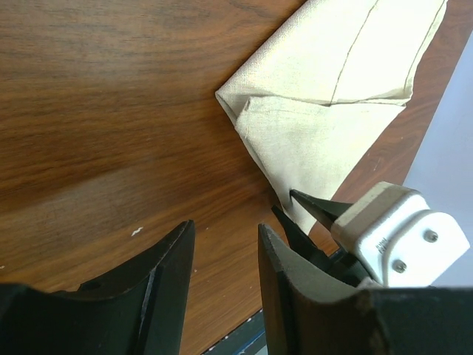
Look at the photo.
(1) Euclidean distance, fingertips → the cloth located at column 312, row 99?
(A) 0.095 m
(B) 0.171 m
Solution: B
